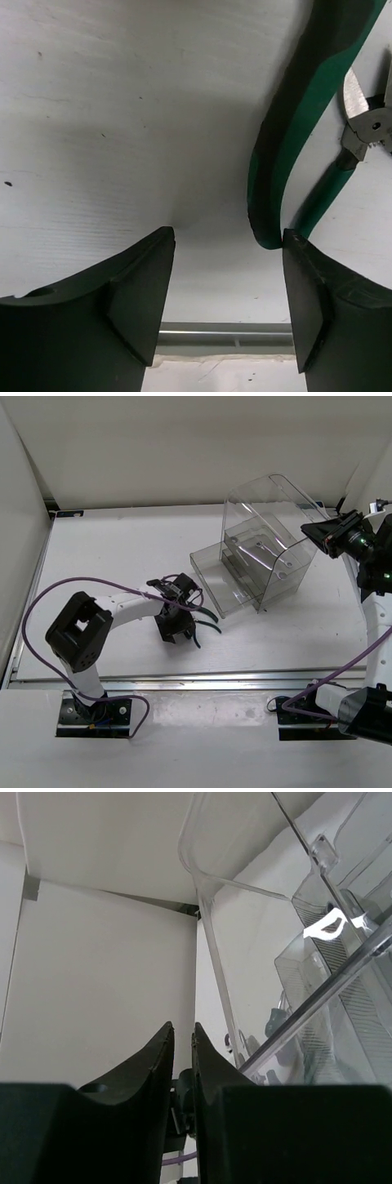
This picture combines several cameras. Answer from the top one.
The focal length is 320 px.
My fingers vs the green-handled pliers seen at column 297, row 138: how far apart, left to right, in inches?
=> 1 to the right
